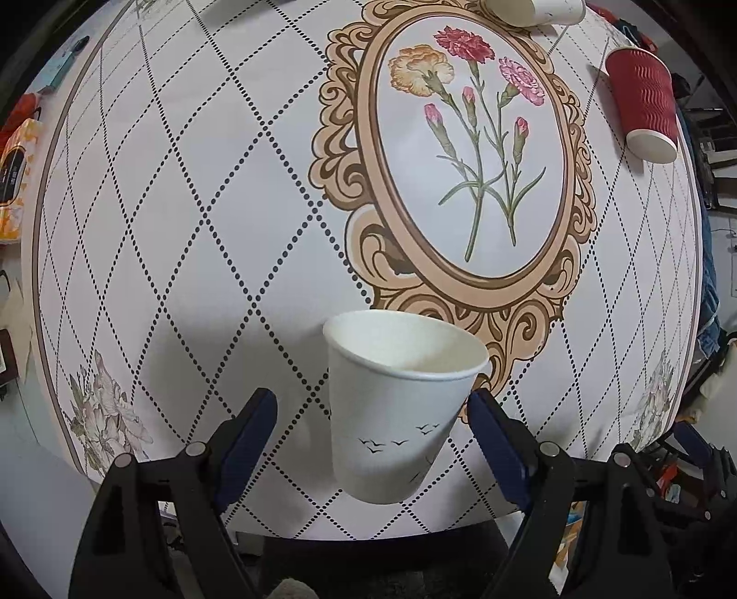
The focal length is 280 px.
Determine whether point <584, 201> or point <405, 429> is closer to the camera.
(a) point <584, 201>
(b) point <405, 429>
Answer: (b)
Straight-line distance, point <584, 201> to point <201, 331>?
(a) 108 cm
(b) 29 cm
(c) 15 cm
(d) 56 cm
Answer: (b)
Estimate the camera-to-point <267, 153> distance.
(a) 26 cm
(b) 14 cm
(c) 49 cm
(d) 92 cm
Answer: (b)
